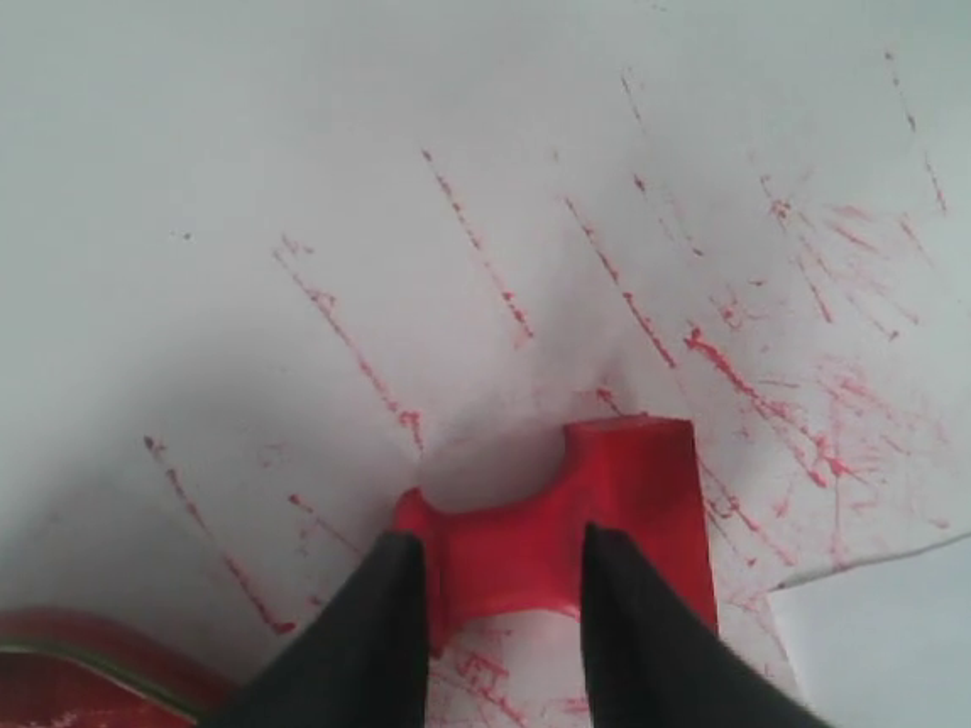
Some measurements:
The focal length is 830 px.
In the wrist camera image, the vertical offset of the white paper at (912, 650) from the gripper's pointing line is 5.3 cm down.
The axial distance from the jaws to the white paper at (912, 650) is 5.2 cm.
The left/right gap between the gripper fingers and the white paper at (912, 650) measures 9.2 cm right.
